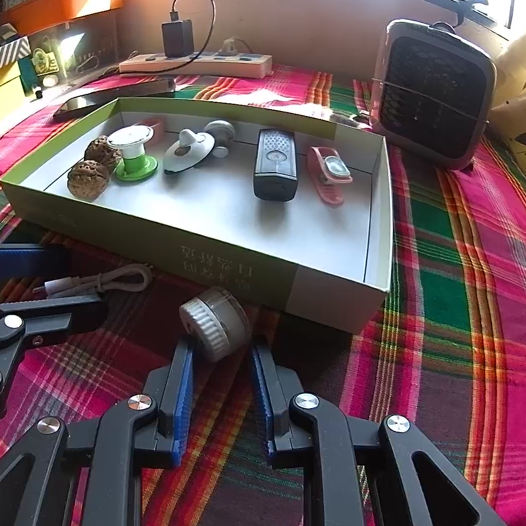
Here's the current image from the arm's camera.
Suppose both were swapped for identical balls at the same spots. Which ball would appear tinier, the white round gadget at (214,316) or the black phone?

the black phone

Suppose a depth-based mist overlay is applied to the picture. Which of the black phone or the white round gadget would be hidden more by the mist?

the black phone

